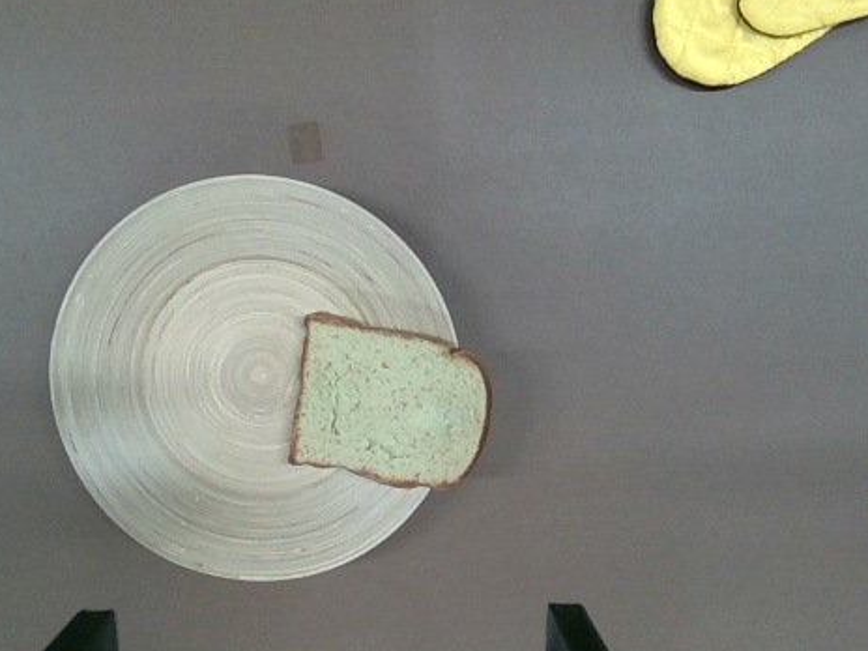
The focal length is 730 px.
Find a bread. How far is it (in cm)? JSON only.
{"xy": [395, 403], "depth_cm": 51.9}
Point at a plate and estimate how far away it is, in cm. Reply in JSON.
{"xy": [178, 337], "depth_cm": 55.4}
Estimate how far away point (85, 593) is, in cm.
58.9
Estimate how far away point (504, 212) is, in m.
0.549
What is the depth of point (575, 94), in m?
0.537
